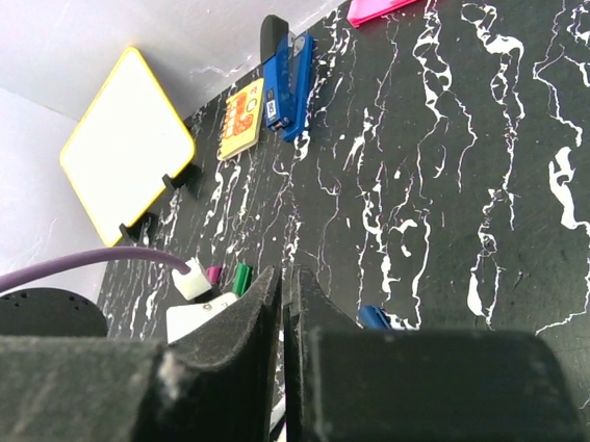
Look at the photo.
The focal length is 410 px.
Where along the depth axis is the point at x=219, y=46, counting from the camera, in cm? Estimated at 61.6cm.
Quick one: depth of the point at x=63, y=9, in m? Somewhere near 0.602m.
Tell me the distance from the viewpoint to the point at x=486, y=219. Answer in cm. 26.5cm.
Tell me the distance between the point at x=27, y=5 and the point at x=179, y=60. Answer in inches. 8.6in
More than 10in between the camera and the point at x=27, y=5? Yes
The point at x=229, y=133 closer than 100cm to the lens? Yes
